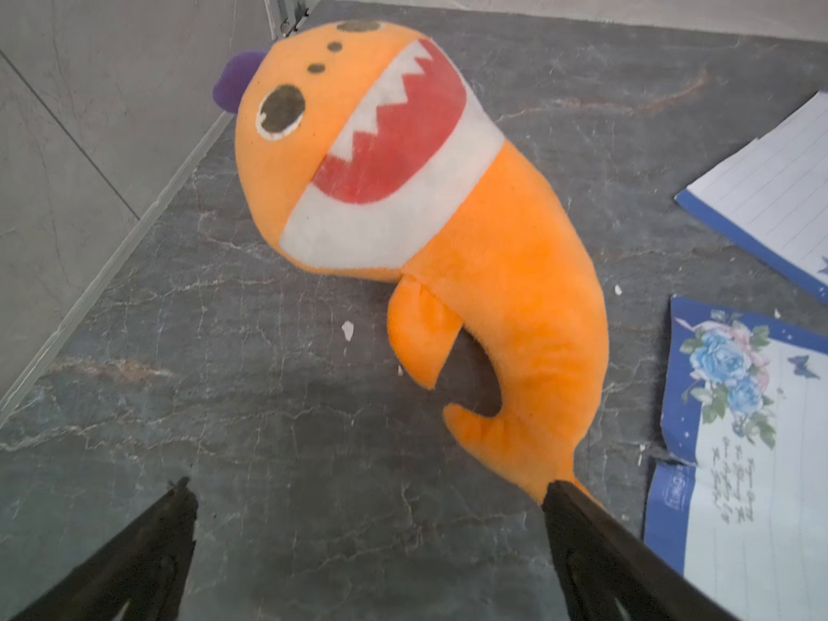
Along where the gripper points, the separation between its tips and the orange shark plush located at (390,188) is 79 millimeters.
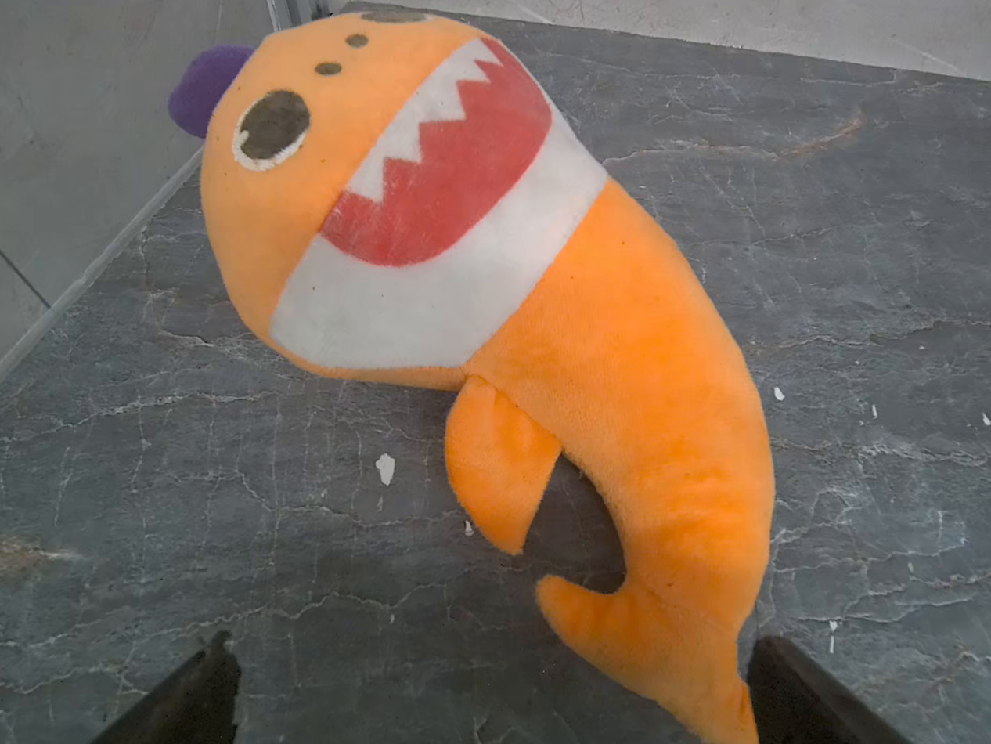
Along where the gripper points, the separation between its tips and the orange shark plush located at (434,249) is 75 millimeters.
